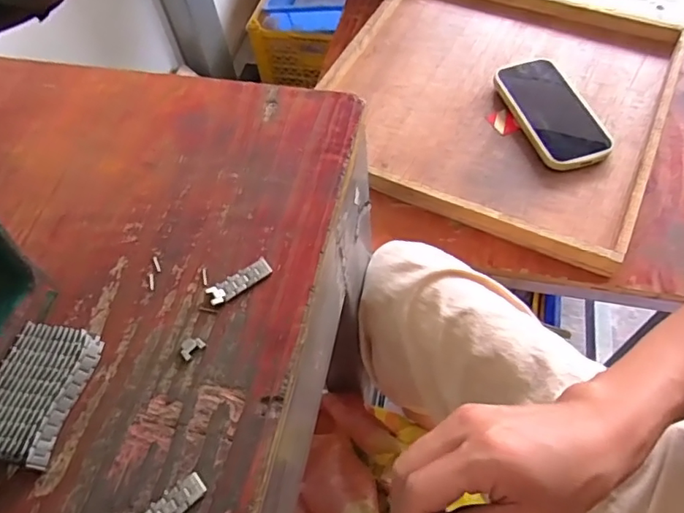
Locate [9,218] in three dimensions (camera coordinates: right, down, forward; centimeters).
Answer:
(-21.3, -2.4, 34.5)

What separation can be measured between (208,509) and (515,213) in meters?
0.439

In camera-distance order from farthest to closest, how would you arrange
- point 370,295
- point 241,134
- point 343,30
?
point 343,30
point 370,295
point 241,134

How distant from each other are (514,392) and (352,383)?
27.7 centimetres

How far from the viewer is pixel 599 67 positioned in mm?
674

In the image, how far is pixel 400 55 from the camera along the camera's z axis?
2.344ft

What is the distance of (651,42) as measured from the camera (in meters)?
0.688

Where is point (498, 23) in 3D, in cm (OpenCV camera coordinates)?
(22.3, -33.0, 73.6)

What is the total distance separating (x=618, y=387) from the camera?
0.956 ft

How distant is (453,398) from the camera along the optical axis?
0.449 metres

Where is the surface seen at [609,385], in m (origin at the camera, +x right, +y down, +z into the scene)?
(0.151, 0.072, 0.293)

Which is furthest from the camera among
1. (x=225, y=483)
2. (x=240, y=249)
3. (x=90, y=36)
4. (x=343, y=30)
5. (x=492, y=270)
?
(x=90, y=36)

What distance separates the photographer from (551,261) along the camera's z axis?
0.543m

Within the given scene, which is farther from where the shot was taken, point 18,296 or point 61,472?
point 18,296

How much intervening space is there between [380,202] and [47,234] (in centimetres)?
35.1

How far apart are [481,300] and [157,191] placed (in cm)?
28.6

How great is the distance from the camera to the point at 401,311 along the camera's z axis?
0.477 m

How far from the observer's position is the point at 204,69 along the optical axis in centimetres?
109.2

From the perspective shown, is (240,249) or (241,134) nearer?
(240,249)

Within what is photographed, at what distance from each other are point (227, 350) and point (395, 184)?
1.128ft

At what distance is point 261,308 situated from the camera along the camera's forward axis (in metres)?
0.298

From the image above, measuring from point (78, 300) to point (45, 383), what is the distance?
5.3 centimetres

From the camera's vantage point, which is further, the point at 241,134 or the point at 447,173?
the point at 447,173
